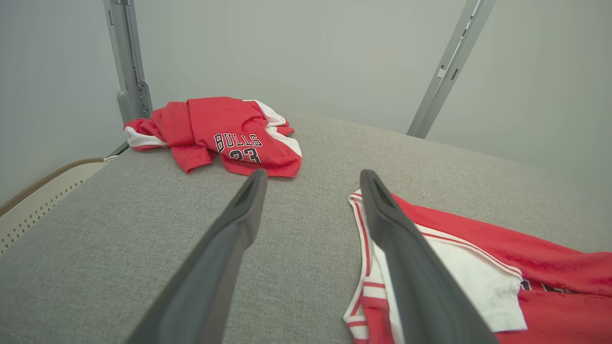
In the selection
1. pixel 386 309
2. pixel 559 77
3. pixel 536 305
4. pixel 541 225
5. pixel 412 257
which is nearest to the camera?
pixel 412 257

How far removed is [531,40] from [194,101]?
925mm

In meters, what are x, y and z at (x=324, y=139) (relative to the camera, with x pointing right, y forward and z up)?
(0.035, 0.423, 0.045)

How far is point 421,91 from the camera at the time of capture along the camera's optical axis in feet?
2.523

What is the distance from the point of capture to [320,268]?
0.741 ft

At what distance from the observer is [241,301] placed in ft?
0.639

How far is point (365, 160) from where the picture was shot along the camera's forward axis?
0.385m

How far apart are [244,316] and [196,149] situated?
20.5 cm

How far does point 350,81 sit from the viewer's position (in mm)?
772

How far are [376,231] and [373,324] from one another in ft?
0.496

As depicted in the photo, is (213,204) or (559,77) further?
(559,77)

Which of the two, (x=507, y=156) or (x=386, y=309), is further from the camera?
(x=507, y=156)

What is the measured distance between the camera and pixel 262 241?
9.27 inches

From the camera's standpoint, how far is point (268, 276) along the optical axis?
0.212 metres

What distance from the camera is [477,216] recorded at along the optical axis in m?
0.317

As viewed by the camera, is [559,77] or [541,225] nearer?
[541,225]

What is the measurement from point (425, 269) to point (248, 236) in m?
0.057

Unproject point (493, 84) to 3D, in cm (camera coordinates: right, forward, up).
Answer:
(60.7, 72.9, 25.8)

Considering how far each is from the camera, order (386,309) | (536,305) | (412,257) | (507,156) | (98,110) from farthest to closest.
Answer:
1. (507,156)
2. (98,110)
3. (536,305)
4. (386,309)
5. (412,257)

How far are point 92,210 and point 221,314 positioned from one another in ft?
0.867

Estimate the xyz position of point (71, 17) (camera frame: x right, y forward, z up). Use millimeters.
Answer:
(-531, 491, 334)

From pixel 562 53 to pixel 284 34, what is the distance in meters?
0.843

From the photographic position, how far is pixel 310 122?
0.482 metres
